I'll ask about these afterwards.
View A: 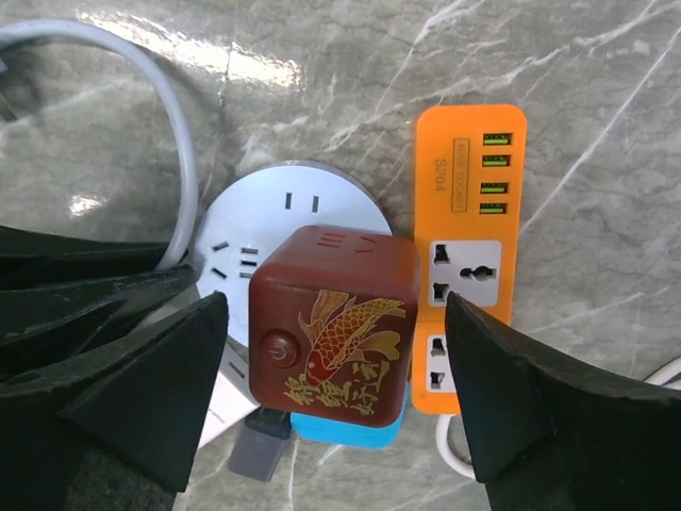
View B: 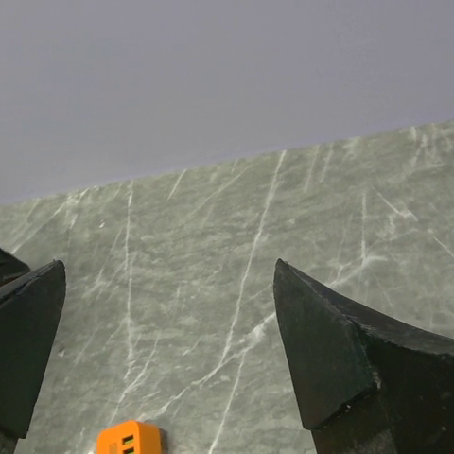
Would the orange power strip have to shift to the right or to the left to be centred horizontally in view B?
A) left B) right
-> B)
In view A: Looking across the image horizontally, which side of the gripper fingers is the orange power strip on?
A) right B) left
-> A)
